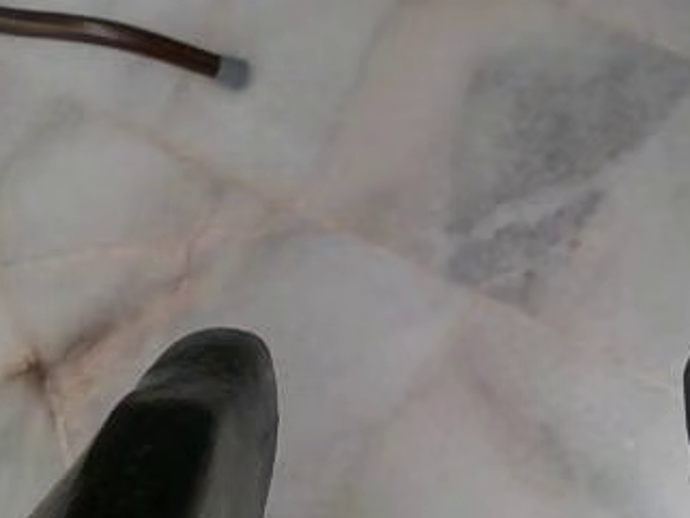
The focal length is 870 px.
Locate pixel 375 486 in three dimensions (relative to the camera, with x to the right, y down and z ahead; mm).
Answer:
(24, 175, 655)

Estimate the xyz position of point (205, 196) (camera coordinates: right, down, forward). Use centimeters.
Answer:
(-11.8, -5.2, 74.3)

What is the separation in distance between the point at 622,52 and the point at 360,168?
0.768ft

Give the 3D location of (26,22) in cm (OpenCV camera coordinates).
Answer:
(-24.4, -18.1, 67.8)

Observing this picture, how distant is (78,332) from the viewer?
0.733 meters

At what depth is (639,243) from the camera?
667 millimetres

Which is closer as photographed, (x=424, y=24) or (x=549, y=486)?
(x=549, y=486)

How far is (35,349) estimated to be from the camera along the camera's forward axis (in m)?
0.737

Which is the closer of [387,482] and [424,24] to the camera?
[387,482]

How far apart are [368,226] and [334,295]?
2.48 inches

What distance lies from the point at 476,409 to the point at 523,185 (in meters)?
0.183

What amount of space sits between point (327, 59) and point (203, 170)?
0.476 feet

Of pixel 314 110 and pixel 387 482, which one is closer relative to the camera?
pixel 387 482

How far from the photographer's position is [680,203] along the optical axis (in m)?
0.670

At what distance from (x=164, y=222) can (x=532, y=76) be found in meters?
0.331

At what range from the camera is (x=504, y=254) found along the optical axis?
2.242ft

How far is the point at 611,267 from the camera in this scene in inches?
26.22

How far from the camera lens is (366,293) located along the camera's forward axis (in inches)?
27.36

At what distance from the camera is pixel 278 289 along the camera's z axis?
0.709 m

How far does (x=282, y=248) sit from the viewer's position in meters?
0.718

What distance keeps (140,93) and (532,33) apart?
1.136ft
